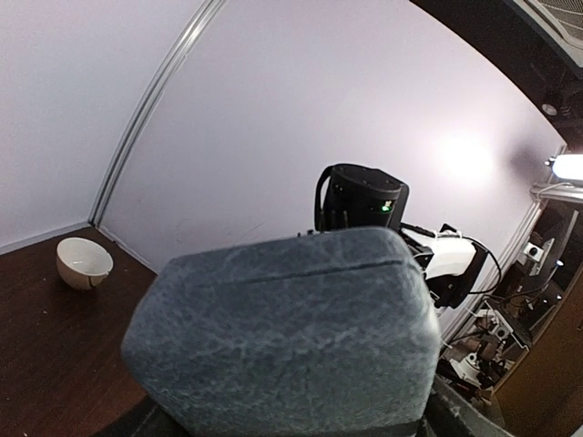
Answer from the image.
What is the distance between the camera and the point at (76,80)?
Around 41.7cm.

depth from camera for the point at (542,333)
It's about 223.9cm away.

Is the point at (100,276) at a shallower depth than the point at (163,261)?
yep

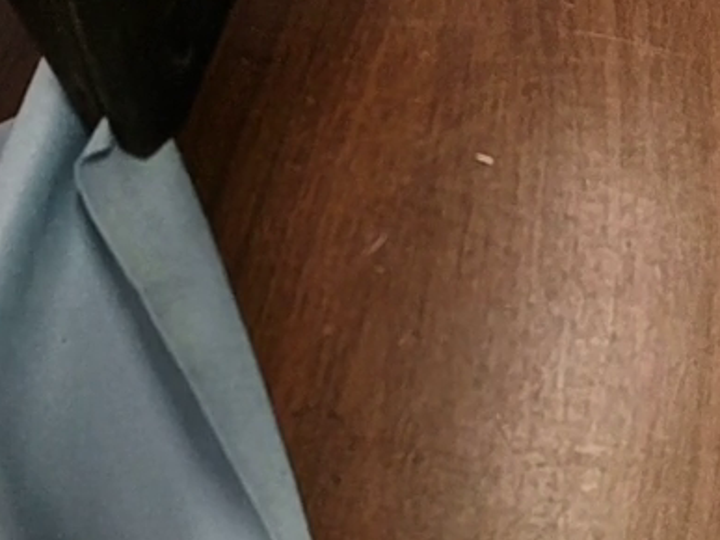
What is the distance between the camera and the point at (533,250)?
Around 10.6cm.

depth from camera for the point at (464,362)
It's about 10.1cm away.

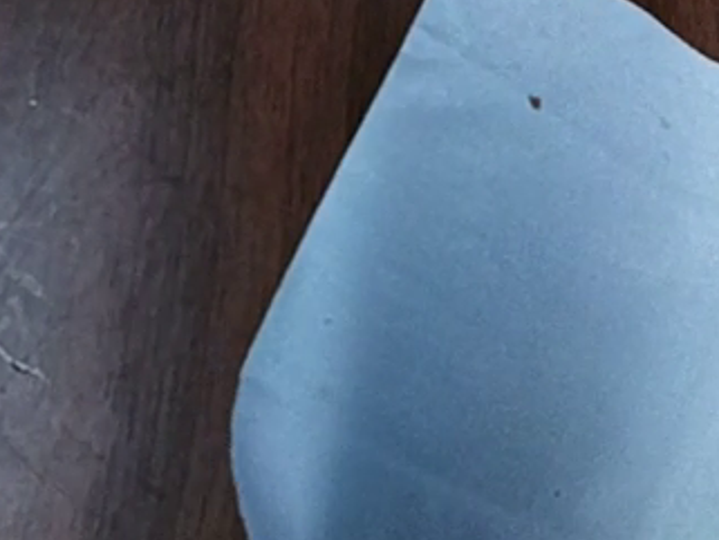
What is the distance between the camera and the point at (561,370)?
Around 11.0cm.

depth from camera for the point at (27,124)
It's about 9.8cm away.

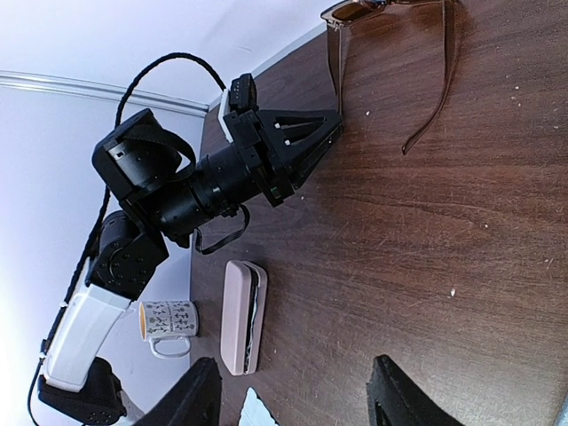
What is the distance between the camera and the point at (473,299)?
Around 17.6cm.

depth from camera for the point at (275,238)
It's about 38.5cm away.

